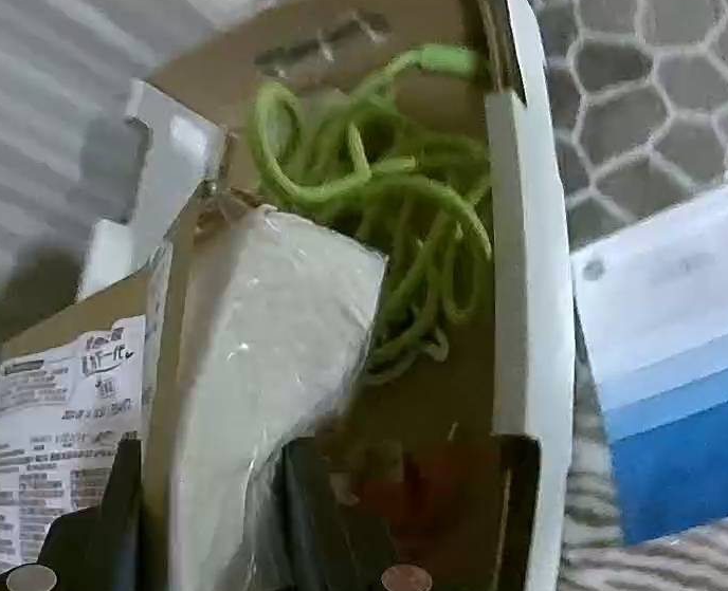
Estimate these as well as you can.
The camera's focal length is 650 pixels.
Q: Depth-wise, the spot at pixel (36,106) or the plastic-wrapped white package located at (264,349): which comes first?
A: plastic-wrapped white package located at (264,349)
